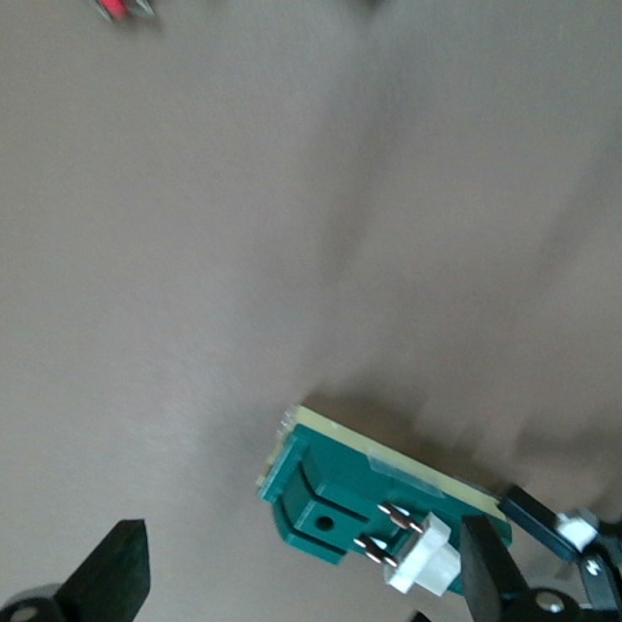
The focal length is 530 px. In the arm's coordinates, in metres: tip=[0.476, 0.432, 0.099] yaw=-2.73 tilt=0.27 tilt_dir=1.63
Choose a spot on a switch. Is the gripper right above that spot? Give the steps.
Switch: at (344, 487)
Spot straight below the gripper: (335, 380)
Error right in the image ≈ 0.007 m
Error up in the image ≈ -0.031 m
Image right, in the arm's axes = (cos(yaw), sin(yaw)) = (cos(-2.73), sin(-2.73)) = (-0.916, -0.400)
Image up, in the arm's axes = (-sin(yaw), cos(yaw)) = (0.400, -0.916)
Move = error right × image right + error up × image up = 0.007 × (-0.916, -0.400) + (-0.031) × (0.400, -0.916) = (-0.019, 0.026) m
Target = tip + move = (0.476, 0.432) + (-0.019, 0.026) = (0.457, 0.458) m
Length of the move = √((-0.019)² + 0.026²) = 0.032 m
Lined up (within 0.02 m)? 0.032 ≥ 0.02, so no
